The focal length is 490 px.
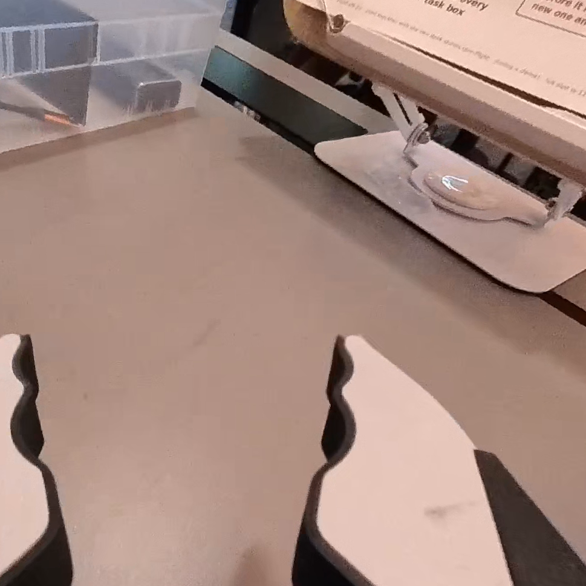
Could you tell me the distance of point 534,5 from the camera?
1.094 feet

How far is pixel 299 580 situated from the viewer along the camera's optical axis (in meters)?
0.07

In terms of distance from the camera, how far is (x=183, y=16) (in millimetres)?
401

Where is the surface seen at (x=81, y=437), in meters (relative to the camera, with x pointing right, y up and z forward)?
(-0.087, -0.060, 0.180)

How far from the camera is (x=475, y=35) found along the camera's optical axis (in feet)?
1.11

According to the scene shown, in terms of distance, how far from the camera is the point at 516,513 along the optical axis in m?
0.08

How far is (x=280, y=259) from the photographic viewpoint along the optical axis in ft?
1.08

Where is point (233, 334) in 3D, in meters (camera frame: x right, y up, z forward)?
(-0.034, -0.024, 0.259)

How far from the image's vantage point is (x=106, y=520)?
6.22 inches

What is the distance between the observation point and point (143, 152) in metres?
0.39

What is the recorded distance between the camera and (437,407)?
4.12 inches
